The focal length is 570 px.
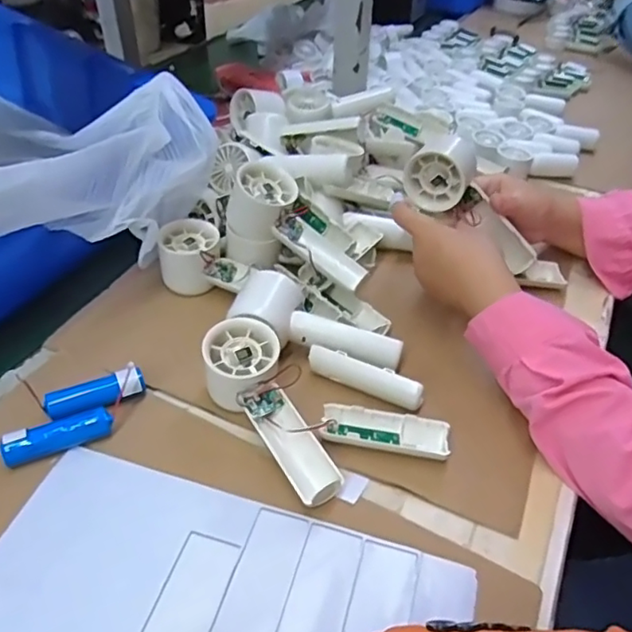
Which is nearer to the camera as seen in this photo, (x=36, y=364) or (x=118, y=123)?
(x=36, y=364)

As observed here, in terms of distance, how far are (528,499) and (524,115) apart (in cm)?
62.7

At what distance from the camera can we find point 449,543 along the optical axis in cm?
38.1

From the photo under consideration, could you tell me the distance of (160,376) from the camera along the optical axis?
477 millimetres

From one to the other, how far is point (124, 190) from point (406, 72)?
646 millimetres

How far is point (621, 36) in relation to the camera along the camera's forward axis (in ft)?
3.640

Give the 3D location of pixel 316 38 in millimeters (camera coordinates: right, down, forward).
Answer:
(1, -515, 1059)

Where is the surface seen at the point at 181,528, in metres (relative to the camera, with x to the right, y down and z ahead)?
(-0.089, 0.141, 0.378)

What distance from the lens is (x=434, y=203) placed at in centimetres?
53.0

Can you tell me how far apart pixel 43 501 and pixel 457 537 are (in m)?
0.279

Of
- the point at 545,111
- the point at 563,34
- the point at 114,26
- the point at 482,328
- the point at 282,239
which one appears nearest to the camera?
the point at 482,328

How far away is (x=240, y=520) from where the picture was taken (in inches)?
15.08

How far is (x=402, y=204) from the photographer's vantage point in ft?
1.664

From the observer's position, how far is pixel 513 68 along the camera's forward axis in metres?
1.016

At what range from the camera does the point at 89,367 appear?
18.84 inches

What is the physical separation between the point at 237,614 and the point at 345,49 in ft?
2.452

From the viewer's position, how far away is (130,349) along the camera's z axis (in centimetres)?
49.7

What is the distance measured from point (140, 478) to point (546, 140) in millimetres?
683

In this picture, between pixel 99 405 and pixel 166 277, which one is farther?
pixel 166 277

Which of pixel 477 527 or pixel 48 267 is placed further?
pixel 48 267

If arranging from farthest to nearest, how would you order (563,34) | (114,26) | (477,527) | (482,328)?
(563,34) → (114,26) → (482,328) → (477,527)

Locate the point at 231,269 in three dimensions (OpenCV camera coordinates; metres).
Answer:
(-0.082, -0.045, 0.553)
